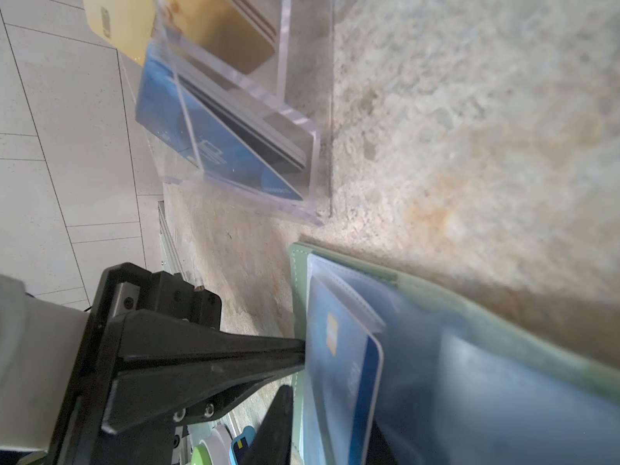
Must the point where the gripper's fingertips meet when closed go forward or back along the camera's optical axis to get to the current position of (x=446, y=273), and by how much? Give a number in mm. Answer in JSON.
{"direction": "back", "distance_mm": 25}

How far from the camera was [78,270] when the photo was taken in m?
0.564

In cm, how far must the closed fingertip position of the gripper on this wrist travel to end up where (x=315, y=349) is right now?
1.7

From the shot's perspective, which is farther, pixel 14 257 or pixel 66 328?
pixel 14 257

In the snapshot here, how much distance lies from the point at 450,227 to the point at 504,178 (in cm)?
1.5

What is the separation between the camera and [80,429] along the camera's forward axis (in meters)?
0.096

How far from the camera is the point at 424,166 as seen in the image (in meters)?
0.069

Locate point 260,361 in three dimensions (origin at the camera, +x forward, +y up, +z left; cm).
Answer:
(10.7, -5.1, 2.1)

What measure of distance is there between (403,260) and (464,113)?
37mm

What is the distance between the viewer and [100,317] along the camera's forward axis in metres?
0.125

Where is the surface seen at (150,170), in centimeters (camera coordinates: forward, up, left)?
(53.9, 11.5, 32.2)

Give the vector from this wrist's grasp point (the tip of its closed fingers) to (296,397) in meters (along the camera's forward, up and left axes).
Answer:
(0.033, -0.019, 0.006)

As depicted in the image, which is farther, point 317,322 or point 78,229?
point 78,229

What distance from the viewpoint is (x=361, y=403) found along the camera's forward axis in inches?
2.80

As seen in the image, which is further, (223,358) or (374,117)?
(223,358)

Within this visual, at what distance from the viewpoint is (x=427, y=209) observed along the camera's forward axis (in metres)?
0.069

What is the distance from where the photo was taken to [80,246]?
544 mm

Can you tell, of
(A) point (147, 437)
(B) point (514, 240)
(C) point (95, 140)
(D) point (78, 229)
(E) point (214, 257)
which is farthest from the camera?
(D) point (78, 229)

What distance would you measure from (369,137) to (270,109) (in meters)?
0.032

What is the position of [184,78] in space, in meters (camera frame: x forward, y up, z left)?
(0.071, 0.037, 0.033)

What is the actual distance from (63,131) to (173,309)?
1.577ft

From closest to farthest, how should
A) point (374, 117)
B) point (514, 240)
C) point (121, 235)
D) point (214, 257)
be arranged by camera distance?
point (514, 240) → point (374, 117) → point (214, 257) → point (121, 235)

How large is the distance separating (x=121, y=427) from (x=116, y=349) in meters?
0.028

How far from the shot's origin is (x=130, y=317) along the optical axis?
0.111 meters

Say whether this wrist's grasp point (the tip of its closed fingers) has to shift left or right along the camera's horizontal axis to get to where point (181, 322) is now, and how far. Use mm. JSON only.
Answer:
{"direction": "left", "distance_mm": 56}

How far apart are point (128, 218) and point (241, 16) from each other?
61.0 centimetres

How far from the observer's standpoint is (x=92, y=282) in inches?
23.32
